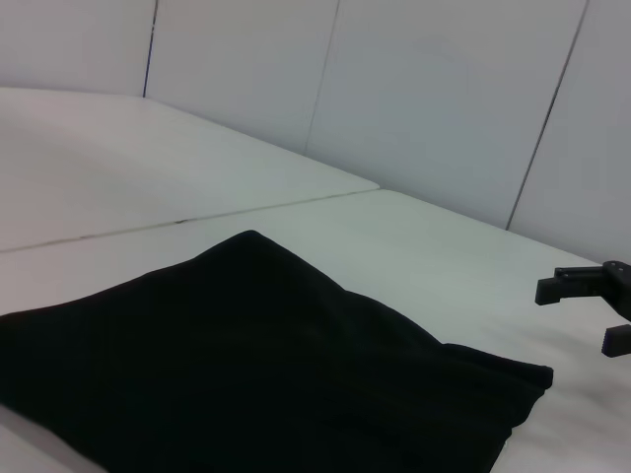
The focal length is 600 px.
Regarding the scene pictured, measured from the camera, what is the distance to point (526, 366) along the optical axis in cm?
43.4

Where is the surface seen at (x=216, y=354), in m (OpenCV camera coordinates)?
(-0.055, 0.068, 0.359)

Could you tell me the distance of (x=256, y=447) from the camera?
294mm

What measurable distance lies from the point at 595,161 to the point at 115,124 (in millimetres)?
671

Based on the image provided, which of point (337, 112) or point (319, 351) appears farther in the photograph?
point (337, 112)

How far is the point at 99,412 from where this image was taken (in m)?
0.29

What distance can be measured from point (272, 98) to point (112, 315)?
713mm

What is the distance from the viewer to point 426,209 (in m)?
0.86

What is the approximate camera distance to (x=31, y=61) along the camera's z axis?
970 mm

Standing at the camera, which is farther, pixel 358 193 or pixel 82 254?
pixel 358 193

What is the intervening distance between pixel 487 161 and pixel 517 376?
50.1 cm

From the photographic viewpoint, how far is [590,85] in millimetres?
784

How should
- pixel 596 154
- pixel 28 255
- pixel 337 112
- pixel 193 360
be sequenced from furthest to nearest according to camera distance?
pixel 337 112 → pixel 596 154 → pixel 28 255 → pixel 193 360

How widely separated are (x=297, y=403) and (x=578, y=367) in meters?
0.26

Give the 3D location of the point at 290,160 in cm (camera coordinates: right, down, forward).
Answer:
(-2.9, -12.7, 95.3)

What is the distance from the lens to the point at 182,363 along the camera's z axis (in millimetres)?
344

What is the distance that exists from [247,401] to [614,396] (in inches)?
11.15

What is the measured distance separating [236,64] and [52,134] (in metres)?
0.39

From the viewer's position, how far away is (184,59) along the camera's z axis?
1.09m

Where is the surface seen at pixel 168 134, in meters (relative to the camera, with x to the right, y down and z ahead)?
(-0.212, -0.159, 0.909)

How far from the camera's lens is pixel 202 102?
1.09m

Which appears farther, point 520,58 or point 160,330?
point 520,58

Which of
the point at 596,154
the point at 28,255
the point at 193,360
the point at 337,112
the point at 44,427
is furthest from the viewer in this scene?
the point at 337,112
